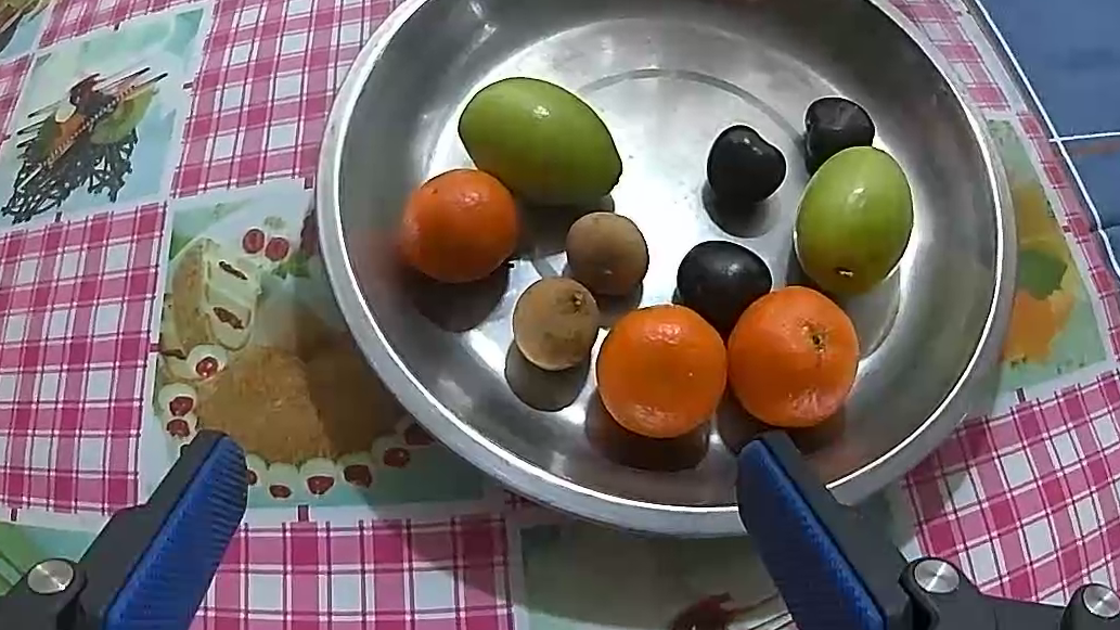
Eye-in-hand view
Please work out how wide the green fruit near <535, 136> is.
0.036 metres.
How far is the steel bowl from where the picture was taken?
0.259 metres.
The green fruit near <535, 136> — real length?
0.053 metres.
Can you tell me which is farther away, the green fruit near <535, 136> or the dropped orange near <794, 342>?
The green fruit.
